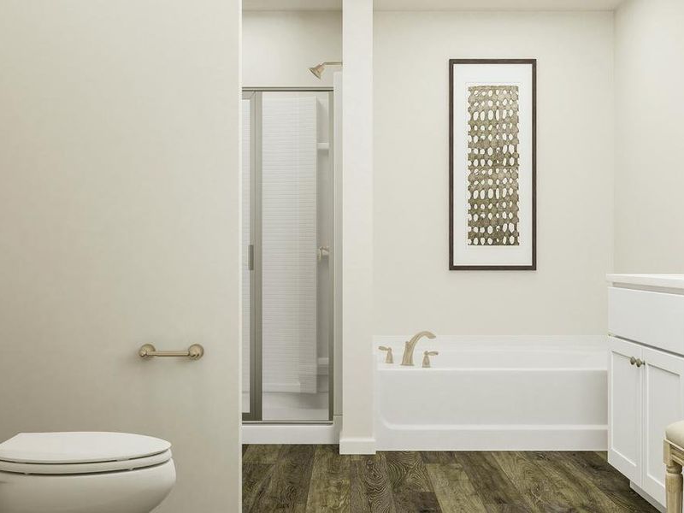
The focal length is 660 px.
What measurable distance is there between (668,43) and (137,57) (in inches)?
114

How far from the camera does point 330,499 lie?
2829 millimetres

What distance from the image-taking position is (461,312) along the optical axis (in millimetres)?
4349

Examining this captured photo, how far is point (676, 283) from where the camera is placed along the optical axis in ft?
7.66

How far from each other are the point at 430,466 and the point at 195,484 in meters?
1.50

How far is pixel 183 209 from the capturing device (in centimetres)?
208

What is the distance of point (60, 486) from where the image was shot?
160 centimetres

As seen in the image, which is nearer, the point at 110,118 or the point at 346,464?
the point at 110,118

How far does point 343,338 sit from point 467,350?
104 centimetres

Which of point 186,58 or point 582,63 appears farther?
point 582,63

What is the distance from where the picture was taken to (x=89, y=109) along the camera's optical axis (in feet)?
6.76

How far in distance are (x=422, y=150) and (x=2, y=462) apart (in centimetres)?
326

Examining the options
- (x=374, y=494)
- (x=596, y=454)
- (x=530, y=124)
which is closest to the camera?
(x=374, y=494)

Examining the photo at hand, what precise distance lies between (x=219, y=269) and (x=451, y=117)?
267 centimetres

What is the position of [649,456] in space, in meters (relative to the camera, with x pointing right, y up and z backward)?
(1.18, -0.77, -2.54)

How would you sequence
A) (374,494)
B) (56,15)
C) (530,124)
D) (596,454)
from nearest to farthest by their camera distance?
(56,15)
(374,494)
(596,454)
(530,124)

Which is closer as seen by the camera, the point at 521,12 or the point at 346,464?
the point at 346,464

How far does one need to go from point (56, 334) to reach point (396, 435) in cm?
203

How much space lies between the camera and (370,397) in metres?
3.56

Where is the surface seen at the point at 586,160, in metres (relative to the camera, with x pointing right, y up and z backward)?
(1.60, 0.63, -4.35)

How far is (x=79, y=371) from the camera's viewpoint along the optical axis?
209cm

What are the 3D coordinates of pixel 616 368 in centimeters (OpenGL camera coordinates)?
(118, -49, -286)

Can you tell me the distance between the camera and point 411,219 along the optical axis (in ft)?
14.3
